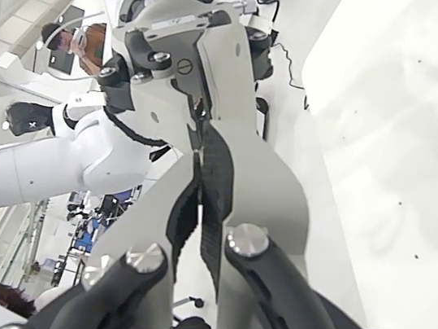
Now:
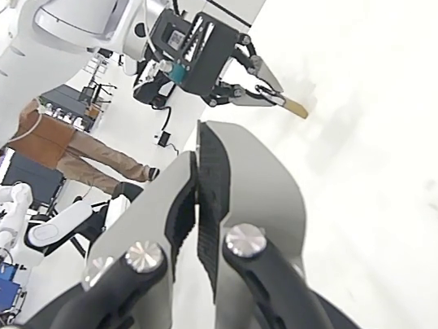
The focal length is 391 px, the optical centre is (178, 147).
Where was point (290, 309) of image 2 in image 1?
on the gripper
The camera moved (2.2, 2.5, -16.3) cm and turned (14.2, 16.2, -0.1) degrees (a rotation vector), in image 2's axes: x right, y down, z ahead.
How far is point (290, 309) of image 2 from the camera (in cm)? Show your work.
In image 1: it moves with the camera, so can't triangulate
Depth: about 7.2 cm
